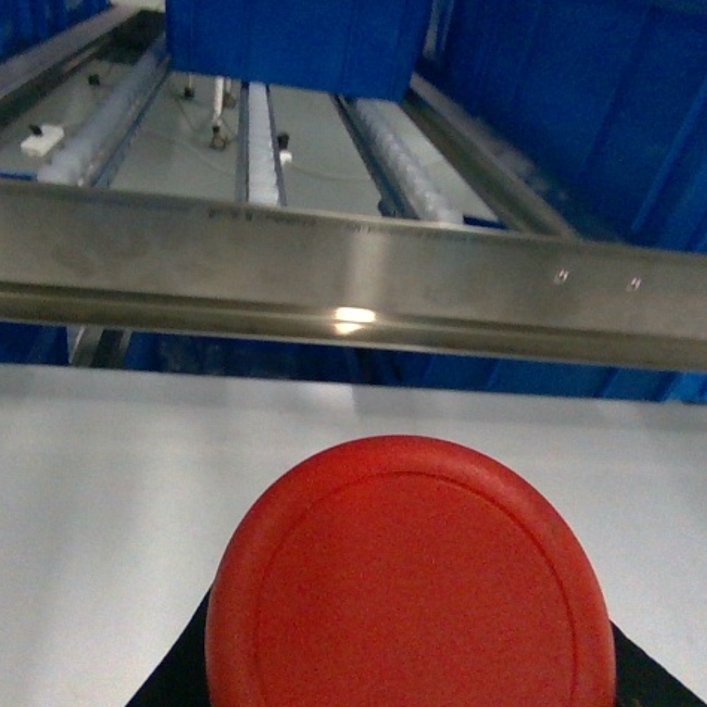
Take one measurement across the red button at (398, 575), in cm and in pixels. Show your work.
True size ≈ 4.2 cm
Endpoints: (217, 575), (595, 575)
Size in the image = 595 - 217 = 378 px
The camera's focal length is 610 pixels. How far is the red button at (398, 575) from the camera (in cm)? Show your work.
Depth = focal length · true size / size in the image = 610 · 4.2 / 378 = 6.8 cm
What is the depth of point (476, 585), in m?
0.064
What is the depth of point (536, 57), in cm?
63.5
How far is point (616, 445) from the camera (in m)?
0.529
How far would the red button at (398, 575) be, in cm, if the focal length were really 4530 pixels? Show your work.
Depth = focal length · true size / size in the image = 4530 · 4.2 / 378 = 50.3 cm
